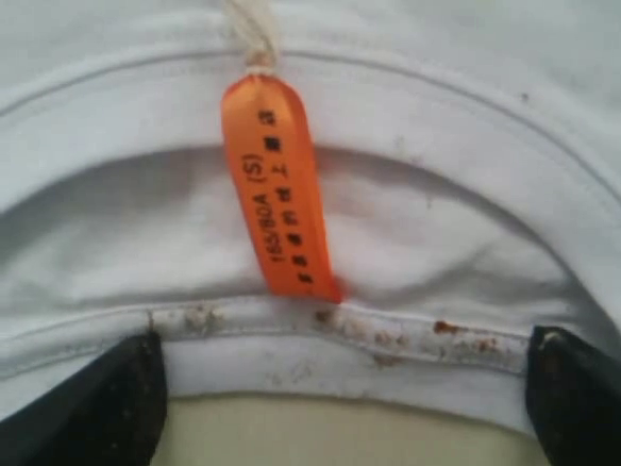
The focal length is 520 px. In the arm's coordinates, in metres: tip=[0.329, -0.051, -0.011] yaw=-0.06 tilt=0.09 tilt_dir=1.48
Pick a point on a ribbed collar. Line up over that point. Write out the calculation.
Ribbed collar: pixel (352, 365)
Going straight down, the gripper lands at: (345, 363)
Gap right in the image ≈ 0.002 m
Gap up in the image ≈ 0.000 m
Image right, in the arm's axes = (cos(yaw), sin(yaw)) = (cos(-0.06), sin(-0.06)) = (0.998, -0.060)
Image up, in the arm's axes = (-sin(yaw), cos(yaw)) = (0.060, 0.998)
Move = gap right · image right + gap up · image up = 0.002 · (0.998, -0.060) + 0.000 · (0.060, 0.998) = (0.002, 0.000) m
Target = tip + move = (0.329, -0.051) + (0.002, 0.000) = (0.331, -0.051) m
Length of the move = √(0.002² + 0.000²) = 0.002 m
Lined up before the move (within 0.02 m)? 0.002 < 0.02, so yes
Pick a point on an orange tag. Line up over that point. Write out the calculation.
Orange tag: pixel (278, 188)
Going straight down, the gripper lands at: (345, 363)
Gap right in the image ≈ -0.013 m
Gap up in the image ≈ 0.044 m
Image right, in the arm's axes = (cos(yaw), sin(yaw)) = (cos(-0.06), sin(-0.06)) = (0.998, -0.060)
Image up, in the arm's axes = (-sin(yaw), cos(yaw)) = (0.060, 0.998)
Move = gap right · image right + gap up · image up = -0.013 · (0.998, -0.060) + 0.044 · (0.060, 0.998) = (-0.010, 0.045) m
Target = tip + move = (0.329, -0.051) + (-0.010, 0.045) = (0.319, -0.006) m
Length of the move = √((-0.010)² + 0.045²) = 0.046 m
Lined up before the move (within 0.02 m)? 0.046 ≥ 0.02, so no
